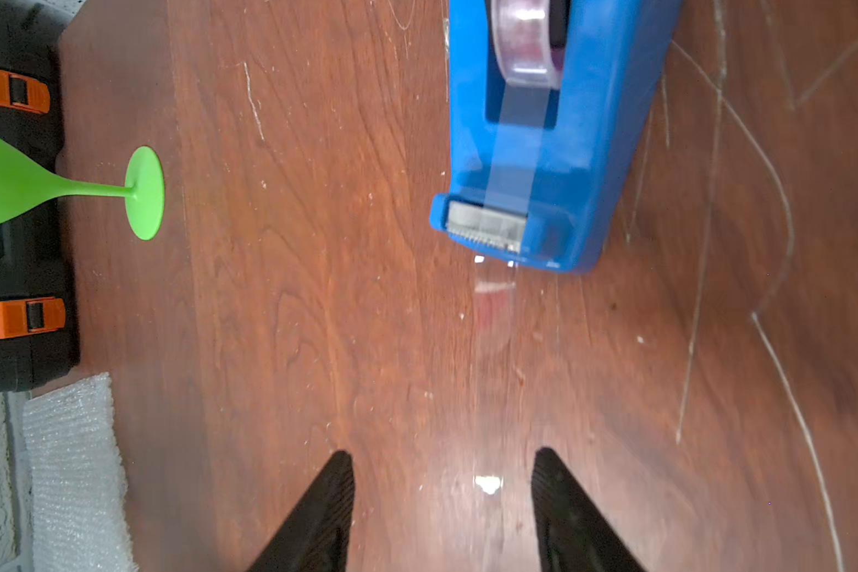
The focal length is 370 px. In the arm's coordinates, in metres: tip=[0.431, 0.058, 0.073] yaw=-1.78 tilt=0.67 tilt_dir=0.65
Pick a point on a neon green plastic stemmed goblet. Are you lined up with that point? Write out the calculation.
Neon green plastic stemmed goblet: pixel (14, 177)
Spot straight below the gripper: (522, 397)
Offset right in the picture ≈ -0.330 m
Offset up in the picture ≈ 0.092 m
Picture right, in the arm's axes = (cos(yaw), sin(yaw)) = (cos(-1.78), sin(-1.78)) = (-0.208, -0.978)
Picture up, in the arm's axes = (-sin(yaw), cos(yaw)) = (0.978, -0.208)
Move = offset right · picture right + offset up · picture up = -0.330 · (-0.208, -0.978) + 0.092 · (0.978, -0.208) = (0.159, 0.304) m
Target = tip + move = (0.431, 0.058) + (0.159, 0.304) = (0.590, 0.362) m
Length of the move = √(0.159² + 0.304²) = 0.343 m
Lined up (within 0.02 m)? 0.343 ≥ 0.02, so no
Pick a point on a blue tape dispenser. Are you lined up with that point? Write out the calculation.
Blue tape dispenser: pixel (564, 10)
Spot straight below the gripper: (522, 397)
Offset right in the picture ≈ 0.025 m
Offset up in the picture ≈ 0.105 m
Picture right, in the arm's axes = (cos(yaw), sin(yaw)) = (cos(-1.78), sin(-1.78)) = (-0.208, -0.978)
Picture up, in the arm's axes = (-sin(yaw), cos(yaw)) = (0.978, -0.208)
Move = offset right · picture right + offset up · picture up = 0.025 · (-0.208, -0.978) + 0.105 · (0.978, -0.208) = (0.097, -0.046) m
Target = tip + move = (0.431, 0.058) + (0.097, -0.046) = (0.528, 0.012) m
Length of the move = √(0.097² + (-0.046)²) = 0.107 m
Lined up (within 0.02 m)? 0.107 ≥ 0.02, so no
